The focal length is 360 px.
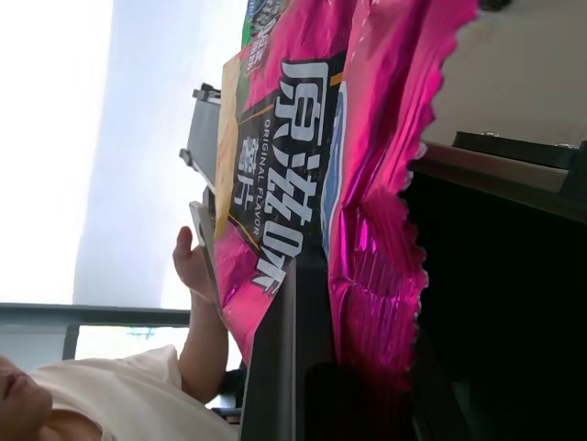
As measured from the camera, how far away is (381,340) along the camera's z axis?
5.8 centimetres

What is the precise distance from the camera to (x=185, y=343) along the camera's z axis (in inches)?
27.31

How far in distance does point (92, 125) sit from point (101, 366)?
53.4 centimetres

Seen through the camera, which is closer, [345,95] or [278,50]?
[345,95]

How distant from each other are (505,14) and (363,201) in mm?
189

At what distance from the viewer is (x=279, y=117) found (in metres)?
0.109

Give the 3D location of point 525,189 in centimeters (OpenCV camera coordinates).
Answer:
(6.0, -0.9, 9.3)

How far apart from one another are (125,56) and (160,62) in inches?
2.89

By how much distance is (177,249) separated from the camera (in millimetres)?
544

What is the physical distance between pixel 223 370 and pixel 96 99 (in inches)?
25.88

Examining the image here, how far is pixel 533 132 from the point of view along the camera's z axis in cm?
15.8

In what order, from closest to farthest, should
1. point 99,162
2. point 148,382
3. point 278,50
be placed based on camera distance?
point 278,50 < point 148,382 < point 99,162

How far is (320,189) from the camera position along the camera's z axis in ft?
0.317

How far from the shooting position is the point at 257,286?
118 millimetres

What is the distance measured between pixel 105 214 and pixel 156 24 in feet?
1.566

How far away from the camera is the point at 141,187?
930mm

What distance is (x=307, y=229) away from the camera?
101 mm

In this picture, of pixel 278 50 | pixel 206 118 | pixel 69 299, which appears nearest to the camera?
pixel 278 50

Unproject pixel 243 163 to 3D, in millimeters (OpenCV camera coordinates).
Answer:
(-18, -22, 133)

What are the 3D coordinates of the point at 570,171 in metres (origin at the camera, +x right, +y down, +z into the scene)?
(0.066, -0.013, 0.084)

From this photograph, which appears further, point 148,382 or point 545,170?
point 148,382

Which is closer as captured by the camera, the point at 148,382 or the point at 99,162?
the point at 148,382

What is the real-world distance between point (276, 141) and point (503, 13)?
161mm
